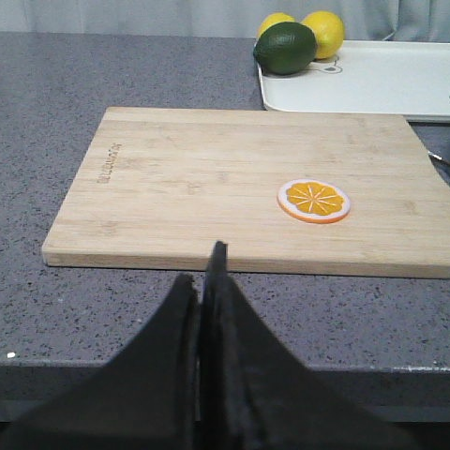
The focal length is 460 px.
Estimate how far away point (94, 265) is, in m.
0.334
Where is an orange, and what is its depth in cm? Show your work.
Pixel: (311, 201)
Edges: (278, 194), (348, 208)
Size in pixels = sqrt((348 - 278)^2 + (208 - 194)^2) = 71 px
Actual size ≈ 5.7 cm
Distance from the camera = focal length * actual size / size in pixels = 460 * 5.7 / 71 = 36.9 cm
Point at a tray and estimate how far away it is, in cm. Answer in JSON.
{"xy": [426, 82], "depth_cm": 63.0}
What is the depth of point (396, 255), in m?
0.331
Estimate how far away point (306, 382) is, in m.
0.072
